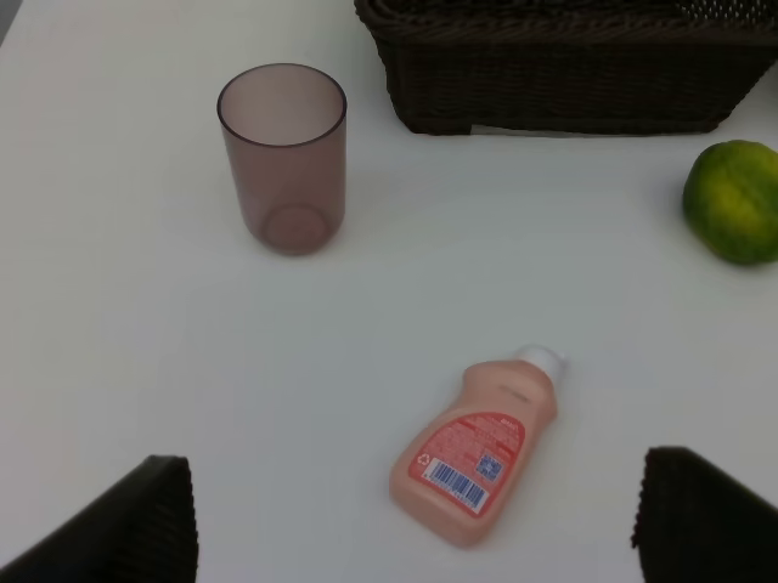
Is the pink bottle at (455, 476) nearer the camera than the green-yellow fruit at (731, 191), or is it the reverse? The pink bottle, it seems.
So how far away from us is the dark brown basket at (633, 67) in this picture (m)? Roughly 0.473 m.
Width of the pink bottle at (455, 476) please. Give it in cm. Around 4.7 cm, I'd say.
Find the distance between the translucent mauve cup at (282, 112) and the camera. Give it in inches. I'd estimate 17.2 in.
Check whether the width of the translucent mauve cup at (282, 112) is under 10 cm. Yes
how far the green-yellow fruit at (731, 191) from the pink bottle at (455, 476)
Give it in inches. 9.8 in or so.
